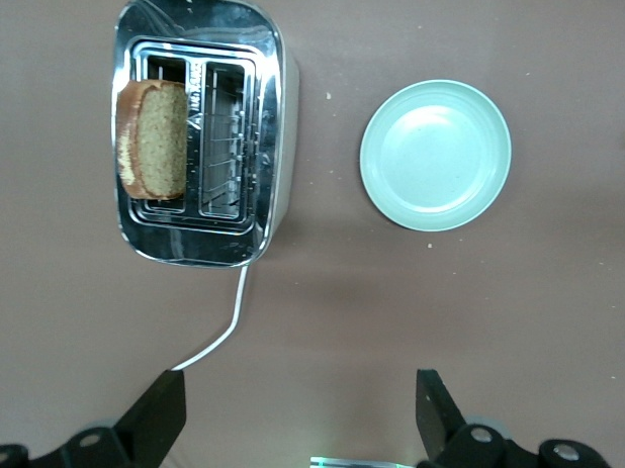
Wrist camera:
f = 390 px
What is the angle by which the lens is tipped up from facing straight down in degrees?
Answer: 15
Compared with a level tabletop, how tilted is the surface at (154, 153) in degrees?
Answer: 84
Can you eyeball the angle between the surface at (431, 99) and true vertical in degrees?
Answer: 68
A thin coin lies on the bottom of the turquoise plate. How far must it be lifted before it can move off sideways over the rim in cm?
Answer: 1.7
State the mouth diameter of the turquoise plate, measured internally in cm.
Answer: 18.6
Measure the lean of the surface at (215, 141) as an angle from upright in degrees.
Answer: 7
